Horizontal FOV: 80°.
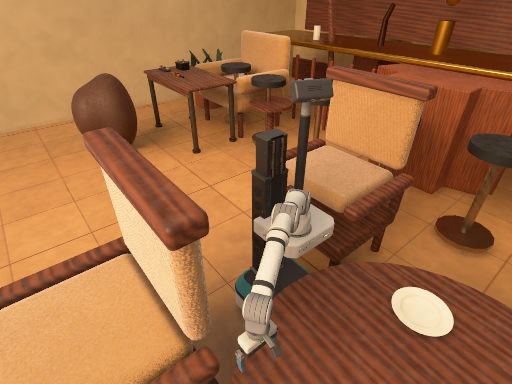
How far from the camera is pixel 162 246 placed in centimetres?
86.0

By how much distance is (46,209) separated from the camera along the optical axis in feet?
9.635

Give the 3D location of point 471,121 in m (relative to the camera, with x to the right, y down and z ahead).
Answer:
(2.029, -0.664, 2.876)

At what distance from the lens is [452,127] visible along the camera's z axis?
2782 mm

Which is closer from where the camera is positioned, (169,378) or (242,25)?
(169,378)

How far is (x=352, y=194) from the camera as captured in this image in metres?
1.883

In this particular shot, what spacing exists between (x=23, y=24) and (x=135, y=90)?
1699mm

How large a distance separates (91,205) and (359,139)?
8.331 feet

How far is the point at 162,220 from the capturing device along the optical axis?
0.736 m

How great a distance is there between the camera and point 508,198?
10.200ft

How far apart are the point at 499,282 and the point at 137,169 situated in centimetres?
258.2

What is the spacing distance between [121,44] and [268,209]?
4743 millimetres

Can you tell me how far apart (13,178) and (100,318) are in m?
3.162

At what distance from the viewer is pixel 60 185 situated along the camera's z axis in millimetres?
3298

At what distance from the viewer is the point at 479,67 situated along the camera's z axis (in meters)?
3.033

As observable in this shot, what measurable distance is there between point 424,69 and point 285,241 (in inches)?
129.21

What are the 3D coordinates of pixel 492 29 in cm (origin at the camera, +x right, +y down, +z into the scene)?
(284.7, -195.6, 367.8)

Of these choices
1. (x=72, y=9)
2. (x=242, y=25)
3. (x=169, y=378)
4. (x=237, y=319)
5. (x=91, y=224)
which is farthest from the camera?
(x=242, y=25)

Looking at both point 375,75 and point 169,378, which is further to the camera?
point 375,75

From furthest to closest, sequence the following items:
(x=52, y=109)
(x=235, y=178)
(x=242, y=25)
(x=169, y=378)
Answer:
1. (x=242, y=25)
2. (x=52, y=109)
3. (x=235, y=178)
4. (x=169, y=378)

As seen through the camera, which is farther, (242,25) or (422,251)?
(242,25)

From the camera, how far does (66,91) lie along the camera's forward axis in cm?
476.9

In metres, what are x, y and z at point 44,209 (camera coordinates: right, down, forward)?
(-2.033, 0.168, 2.937)
